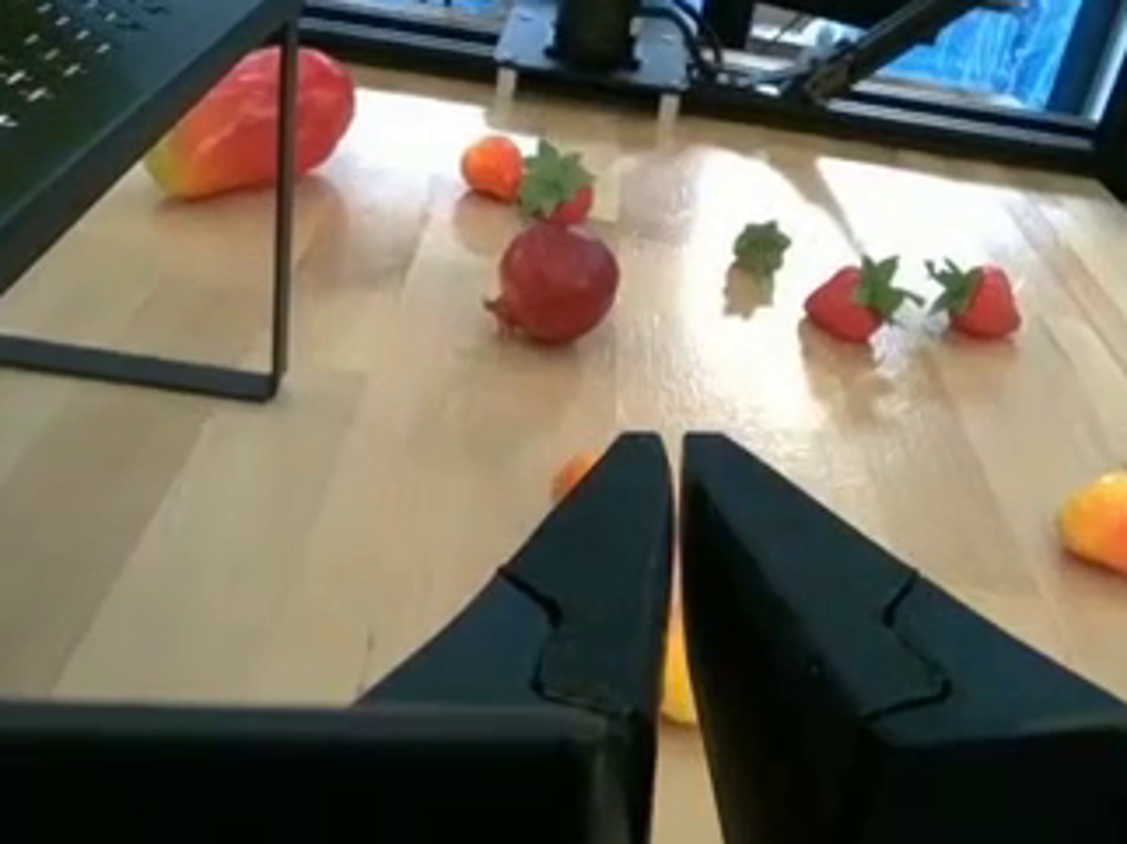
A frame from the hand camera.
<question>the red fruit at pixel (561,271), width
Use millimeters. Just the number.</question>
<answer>45</answer>
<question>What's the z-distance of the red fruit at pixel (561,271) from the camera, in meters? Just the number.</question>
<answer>0.449</answer>
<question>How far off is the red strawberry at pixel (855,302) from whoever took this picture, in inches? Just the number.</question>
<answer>19.5</answer>
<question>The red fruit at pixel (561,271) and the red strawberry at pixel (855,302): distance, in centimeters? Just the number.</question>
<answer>13.7</answer>
